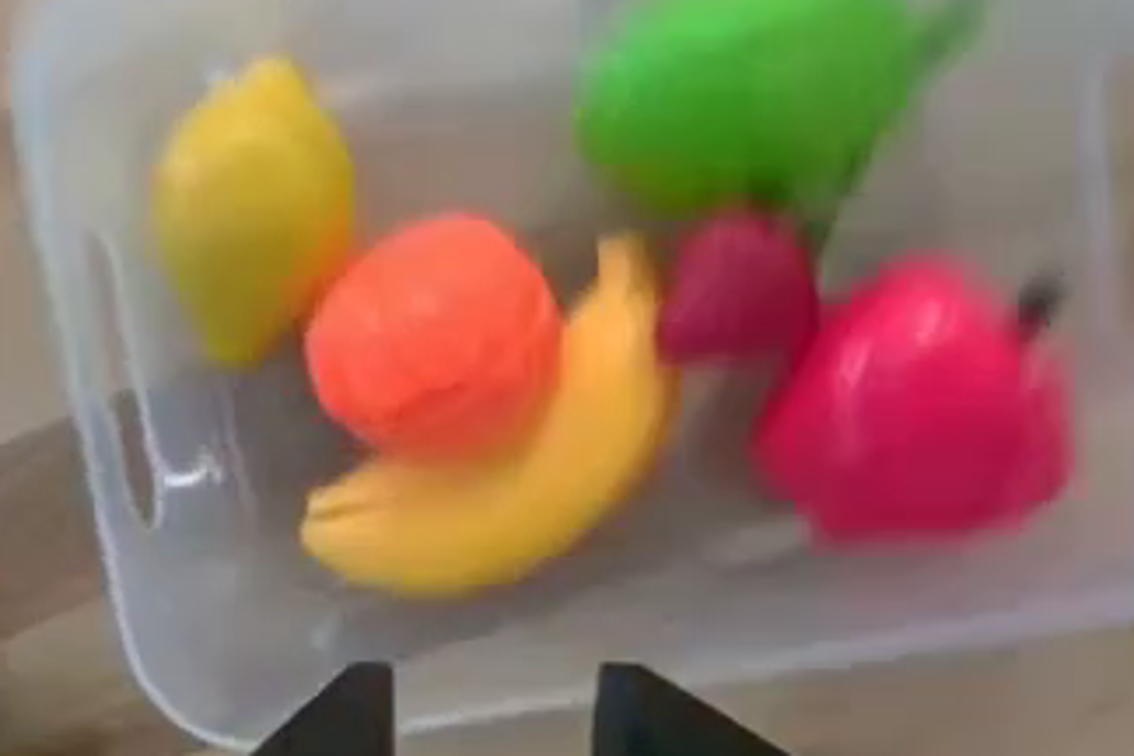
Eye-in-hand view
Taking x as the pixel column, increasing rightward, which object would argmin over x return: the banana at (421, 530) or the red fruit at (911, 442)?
The banana.
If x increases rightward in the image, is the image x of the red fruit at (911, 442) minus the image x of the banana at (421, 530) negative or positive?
Positive.
